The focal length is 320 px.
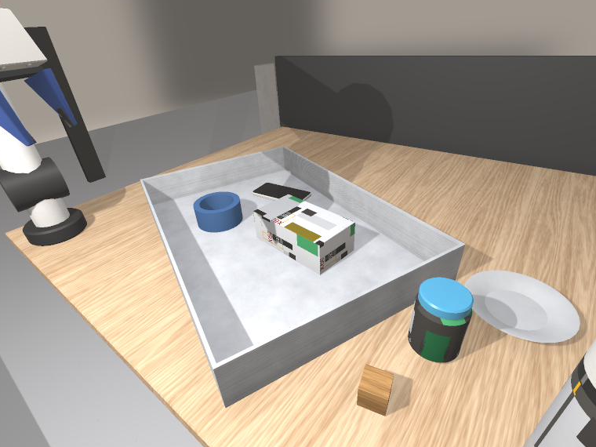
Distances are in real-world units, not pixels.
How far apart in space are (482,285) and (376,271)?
0.535 ft

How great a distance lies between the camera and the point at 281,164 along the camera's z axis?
960 millimetres

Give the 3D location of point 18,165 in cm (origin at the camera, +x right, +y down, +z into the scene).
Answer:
(-54.8, -11.3, 62.2)

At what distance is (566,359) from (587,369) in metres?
0.23

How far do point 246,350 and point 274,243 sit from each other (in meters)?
0.29

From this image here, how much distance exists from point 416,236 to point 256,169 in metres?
0.52

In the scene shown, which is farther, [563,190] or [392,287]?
[563,190]

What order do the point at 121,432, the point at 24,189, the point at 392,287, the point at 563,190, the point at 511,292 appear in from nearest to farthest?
the point at 392,287
the point at 511,292
the point at 24,189
the point at 563,190
the point at 121,432

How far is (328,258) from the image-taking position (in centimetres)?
55.5

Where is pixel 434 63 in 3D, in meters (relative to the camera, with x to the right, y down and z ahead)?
(0.402, -0.471, 0.943)

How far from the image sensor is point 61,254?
25.84 inches

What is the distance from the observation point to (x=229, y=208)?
67.9cm

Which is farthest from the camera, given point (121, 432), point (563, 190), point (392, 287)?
point (121, 432)

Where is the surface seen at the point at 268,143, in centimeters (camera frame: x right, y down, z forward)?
(-11.1, -30.1, 121.0)

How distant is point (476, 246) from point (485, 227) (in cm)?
7.8

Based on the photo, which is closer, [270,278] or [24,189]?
[270,278]

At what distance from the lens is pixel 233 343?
17.49 inches

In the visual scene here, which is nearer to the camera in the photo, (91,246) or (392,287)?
(392,287)

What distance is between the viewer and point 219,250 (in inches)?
24.96

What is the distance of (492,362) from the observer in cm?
40.3

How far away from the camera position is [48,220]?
2.237 feet

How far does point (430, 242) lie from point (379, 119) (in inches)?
27.62

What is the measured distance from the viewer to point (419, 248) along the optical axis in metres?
0.57
